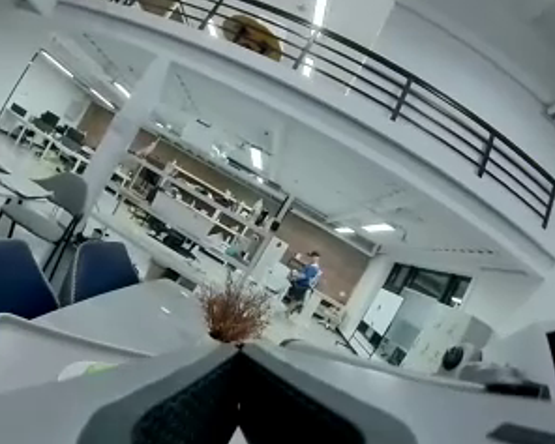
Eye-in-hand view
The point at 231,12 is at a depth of 3.34 m.
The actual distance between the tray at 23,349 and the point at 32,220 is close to 1.60 m.
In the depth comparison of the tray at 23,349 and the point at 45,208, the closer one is the tray at 23,349.
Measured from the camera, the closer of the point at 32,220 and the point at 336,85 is the point at 32,220.
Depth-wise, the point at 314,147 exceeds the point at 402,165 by 1.10 m.
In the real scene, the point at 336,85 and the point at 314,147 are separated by 0.97 m, point to point.
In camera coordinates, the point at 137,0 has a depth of 3.23 m.
